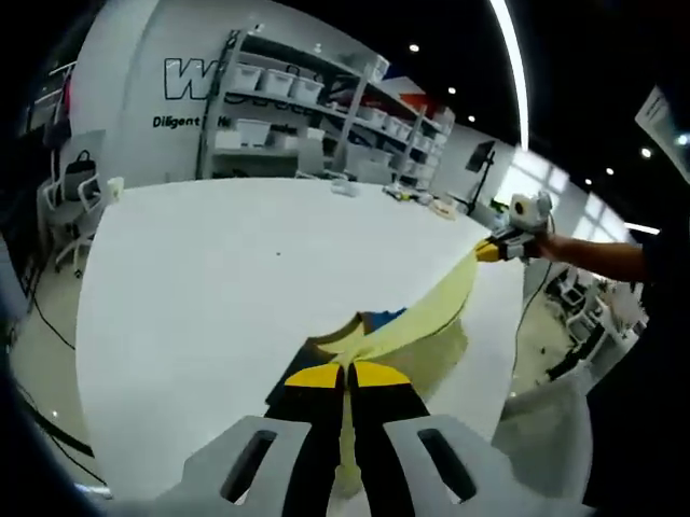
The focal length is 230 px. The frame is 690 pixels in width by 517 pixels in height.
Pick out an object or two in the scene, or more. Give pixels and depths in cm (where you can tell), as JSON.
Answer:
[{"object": "pale yellow fabric garment", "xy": [426, 312]}, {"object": "white table", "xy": [226, 291], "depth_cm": 37.0}]

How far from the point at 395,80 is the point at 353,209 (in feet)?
12.070

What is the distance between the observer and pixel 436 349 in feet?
1.327

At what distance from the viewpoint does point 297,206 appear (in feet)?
2.644

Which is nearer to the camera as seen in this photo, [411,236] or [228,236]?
[228,236]

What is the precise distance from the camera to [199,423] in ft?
0.565

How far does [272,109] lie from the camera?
216.6cm

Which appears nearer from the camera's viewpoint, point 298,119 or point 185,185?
point 185,185

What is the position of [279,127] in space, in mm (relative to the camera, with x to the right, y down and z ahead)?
(-851, -1597, 2389)

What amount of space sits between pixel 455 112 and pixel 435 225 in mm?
5275

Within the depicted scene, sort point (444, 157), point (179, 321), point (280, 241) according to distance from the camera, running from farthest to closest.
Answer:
point (444, 157) > point (280, 241) > point (179, 321)

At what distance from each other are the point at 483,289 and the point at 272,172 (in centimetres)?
266.0

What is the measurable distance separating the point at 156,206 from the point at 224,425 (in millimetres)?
661

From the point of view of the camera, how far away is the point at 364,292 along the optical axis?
1.637 feet

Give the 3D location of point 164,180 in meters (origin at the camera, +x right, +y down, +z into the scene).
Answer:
(-1.931, -0.812, 1.709)

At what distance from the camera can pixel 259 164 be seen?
240.7 cm

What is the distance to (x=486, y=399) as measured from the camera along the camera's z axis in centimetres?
31.6

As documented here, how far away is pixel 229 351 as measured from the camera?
0.906 ft
